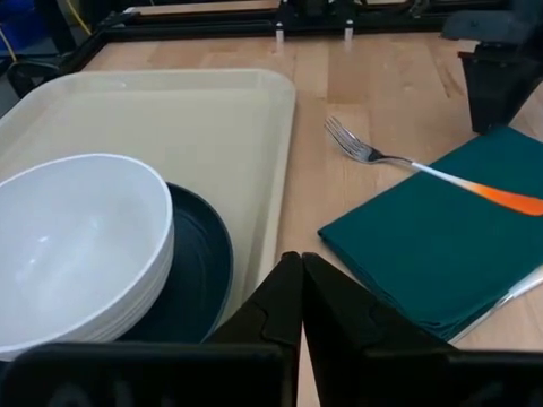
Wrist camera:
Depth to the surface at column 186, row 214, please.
297 millimeters.

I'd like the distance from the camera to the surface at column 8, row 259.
239 millimeters.

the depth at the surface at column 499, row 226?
303 millimeters.

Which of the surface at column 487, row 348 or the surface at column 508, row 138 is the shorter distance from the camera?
The surface at column 487, row 348.

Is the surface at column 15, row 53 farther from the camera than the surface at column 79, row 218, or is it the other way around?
The surface at column 15, row 53.

